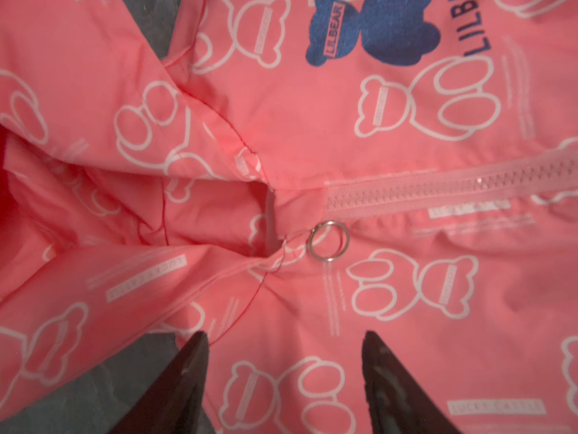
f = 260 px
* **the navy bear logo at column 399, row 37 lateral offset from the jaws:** Right: 5.9 centimetres.
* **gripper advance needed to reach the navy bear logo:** 8.9 centimetres.
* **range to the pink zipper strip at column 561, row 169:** 11.7 centimetres.
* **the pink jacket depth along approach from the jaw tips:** 7.2 centimetres.
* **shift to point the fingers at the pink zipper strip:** Right: 12.7 centimetres and up: 4.6 centimetres.
